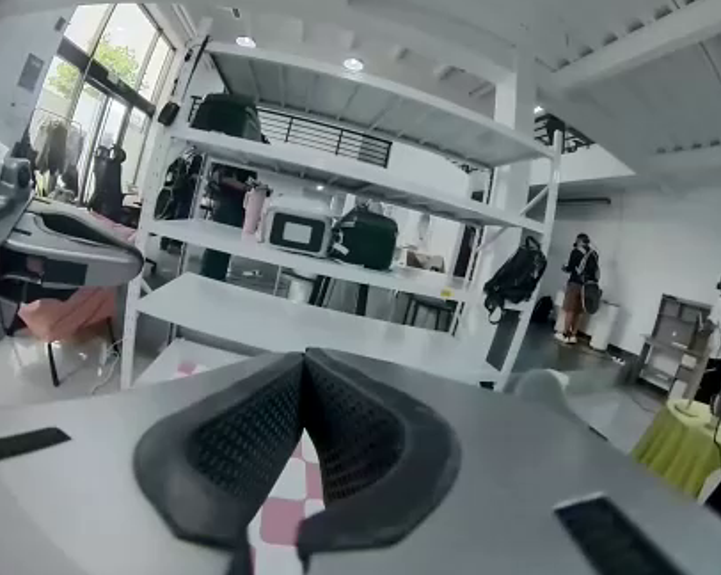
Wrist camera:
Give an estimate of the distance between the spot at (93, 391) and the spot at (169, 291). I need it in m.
0.8 meters
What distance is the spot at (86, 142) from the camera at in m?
2.7 meters
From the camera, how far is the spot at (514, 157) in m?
1.5 meters
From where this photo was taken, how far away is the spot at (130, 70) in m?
2.9 meters
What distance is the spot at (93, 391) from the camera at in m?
1.1 meters
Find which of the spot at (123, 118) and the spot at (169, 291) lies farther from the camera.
The spot at (123, 118)
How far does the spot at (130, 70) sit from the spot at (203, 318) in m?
5.9 meters
